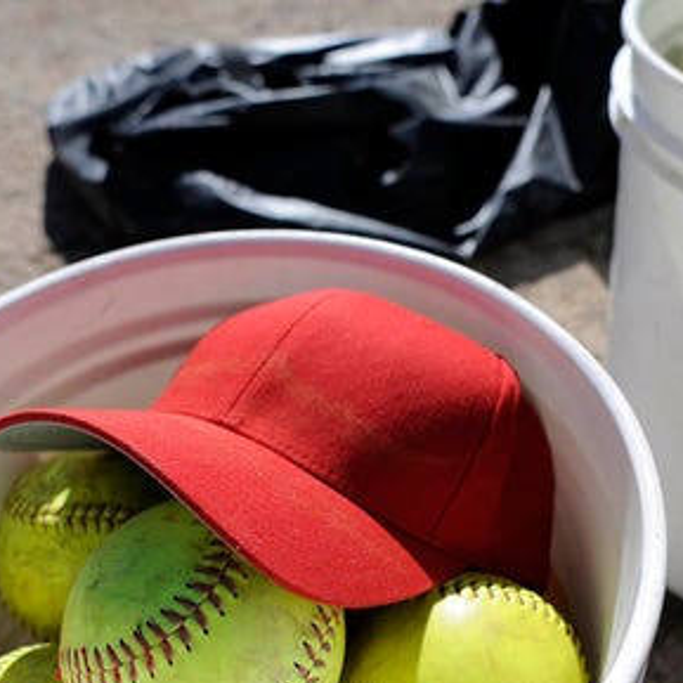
the red baseball cap located at (339, 450) ↔ the yellow-green ball located at (62, 528) distance: 13 cm
the cap brim located at (249, 499) len: 17 cm
the yellow-green ball located at (62, 528) camera distance: 57 cm
